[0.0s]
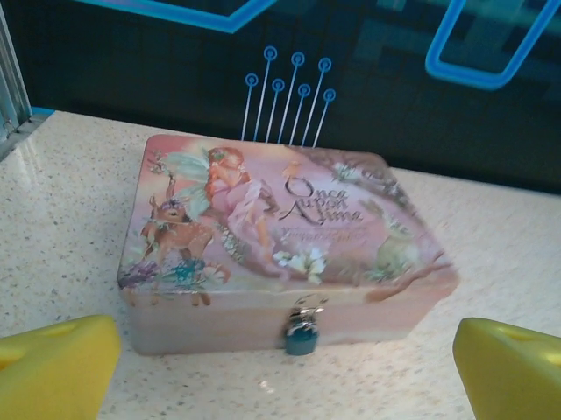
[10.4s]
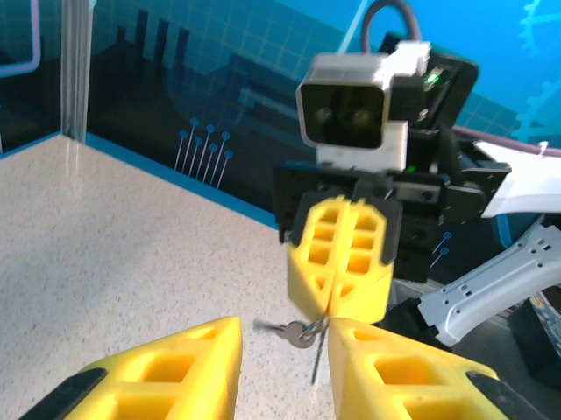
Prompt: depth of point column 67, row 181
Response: 64.1 cm

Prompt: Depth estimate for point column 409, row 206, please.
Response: 20.4 cm

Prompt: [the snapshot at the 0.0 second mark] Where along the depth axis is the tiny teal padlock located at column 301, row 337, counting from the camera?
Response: 24.7 cm

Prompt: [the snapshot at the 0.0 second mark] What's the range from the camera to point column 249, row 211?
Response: 26.9 cm

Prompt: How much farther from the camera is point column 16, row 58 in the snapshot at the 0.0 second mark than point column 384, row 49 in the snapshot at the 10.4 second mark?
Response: 21.5 cm

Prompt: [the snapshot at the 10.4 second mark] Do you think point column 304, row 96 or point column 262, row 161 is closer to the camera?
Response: Point column 304, row 96

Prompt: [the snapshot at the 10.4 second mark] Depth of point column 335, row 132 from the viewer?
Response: 18.1 cm

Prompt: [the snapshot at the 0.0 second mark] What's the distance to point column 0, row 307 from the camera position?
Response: 25.8 cm

